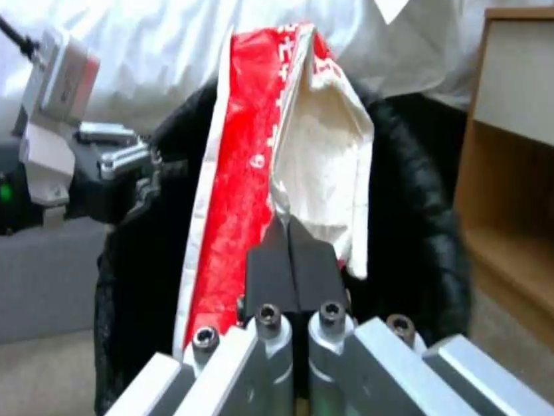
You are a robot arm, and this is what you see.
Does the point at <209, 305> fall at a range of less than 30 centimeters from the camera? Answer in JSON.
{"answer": true}
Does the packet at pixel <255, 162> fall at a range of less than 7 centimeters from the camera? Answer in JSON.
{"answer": false}
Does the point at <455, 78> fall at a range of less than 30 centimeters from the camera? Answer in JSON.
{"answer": false}
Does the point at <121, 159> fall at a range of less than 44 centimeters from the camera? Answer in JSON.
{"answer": true}
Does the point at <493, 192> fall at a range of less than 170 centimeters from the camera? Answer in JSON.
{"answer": true}
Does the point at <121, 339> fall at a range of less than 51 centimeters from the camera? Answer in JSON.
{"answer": true}
